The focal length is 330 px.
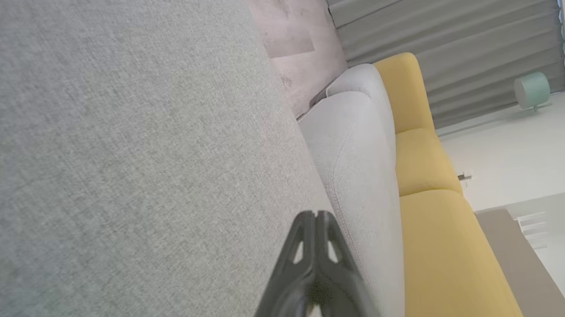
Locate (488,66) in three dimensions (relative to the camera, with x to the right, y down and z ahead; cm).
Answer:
(207.8, -94.0, 320.3)

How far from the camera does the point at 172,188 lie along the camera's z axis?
0.567ft

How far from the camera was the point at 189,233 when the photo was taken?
172 millimetres

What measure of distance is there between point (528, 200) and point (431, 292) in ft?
3.912

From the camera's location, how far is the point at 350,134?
904 millimetres

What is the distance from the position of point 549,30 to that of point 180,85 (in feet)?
13.079

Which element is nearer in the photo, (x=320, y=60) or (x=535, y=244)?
(x=535, y=244)

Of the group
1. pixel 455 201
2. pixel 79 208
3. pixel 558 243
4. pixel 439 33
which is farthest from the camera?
pixel 439 33

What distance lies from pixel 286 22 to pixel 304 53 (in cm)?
23.2

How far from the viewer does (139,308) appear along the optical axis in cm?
13.6

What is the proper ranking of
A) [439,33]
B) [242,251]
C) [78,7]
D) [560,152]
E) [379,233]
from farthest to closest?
[439,33], [560,152], [379,233], [242,251], [78,7]

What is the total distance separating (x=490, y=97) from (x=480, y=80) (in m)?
0.217

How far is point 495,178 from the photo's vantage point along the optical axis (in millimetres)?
2083

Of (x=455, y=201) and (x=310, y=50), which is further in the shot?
(x=310, y=50)

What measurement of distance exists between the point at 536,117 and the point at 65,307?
11.864 feet

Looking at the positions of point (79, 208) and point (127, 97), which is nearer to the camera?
point (79, 208)

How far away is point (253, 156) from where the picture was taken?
256 millimetres

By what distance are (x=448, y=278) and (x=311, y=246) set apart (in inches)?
44.35

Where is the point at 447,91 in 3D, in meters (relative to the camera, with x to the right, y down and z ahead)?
(1.748, -0.719, 3.387)

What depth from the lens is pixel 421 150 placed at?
218.0 cm

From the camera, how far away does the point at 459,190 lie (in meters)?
1.665

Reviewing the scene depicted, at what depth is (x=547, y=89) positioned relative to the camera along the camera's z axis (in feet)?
8.762

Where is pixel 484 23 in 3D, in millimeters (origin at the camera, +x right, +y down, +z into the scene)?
(1949, -1317, 3098)
